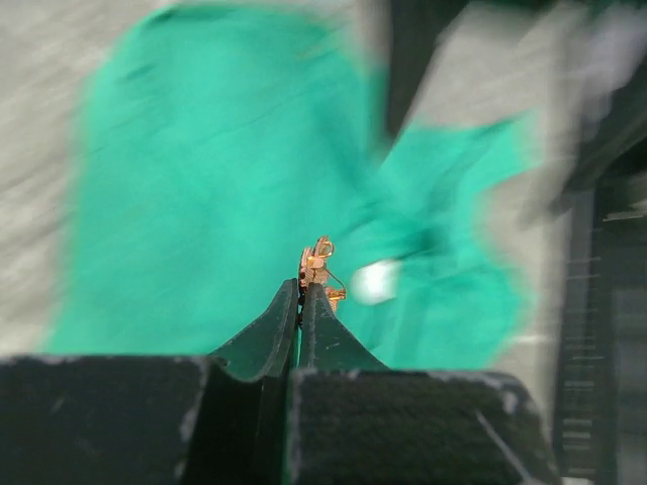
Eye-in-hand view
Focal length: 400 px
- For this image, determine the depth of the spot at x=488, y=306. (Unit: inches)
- Approximately 16.3 inches
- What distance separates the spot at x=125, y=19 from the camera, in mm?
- Approximately 425 millimeters
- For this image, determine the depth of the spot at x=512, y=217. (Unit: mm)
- Approximately 463 millimeters
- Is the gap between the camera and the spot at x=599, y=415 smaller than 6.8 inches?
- No
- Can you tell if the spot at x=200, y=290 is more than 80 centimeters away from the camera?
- No
